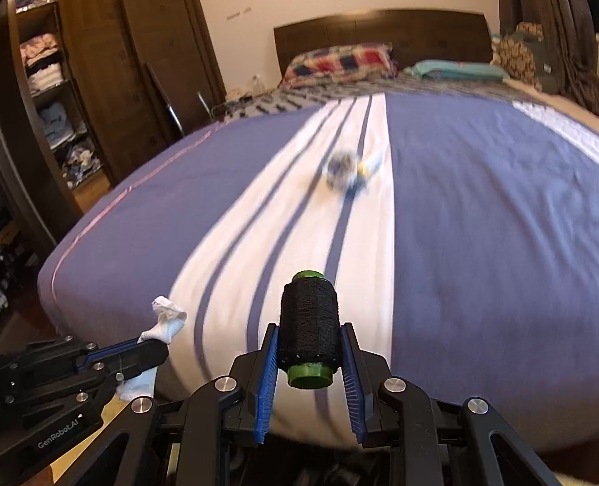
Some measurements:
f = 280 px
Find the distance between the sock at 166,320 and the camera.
15.3 cm.
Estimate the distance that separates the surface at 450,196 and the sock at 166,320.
27.1 cm.
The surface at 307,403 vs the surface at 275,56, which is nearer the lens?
The surface at 307,403.
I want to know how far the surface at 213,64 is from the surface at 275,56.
54.2 cm.
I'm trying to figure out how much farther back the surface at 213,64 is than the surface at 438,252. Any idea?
167.2 cm.
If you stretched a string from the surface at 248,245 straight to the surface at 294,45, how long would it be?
194.5 cm.
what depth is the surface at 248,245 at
27.0 cm.
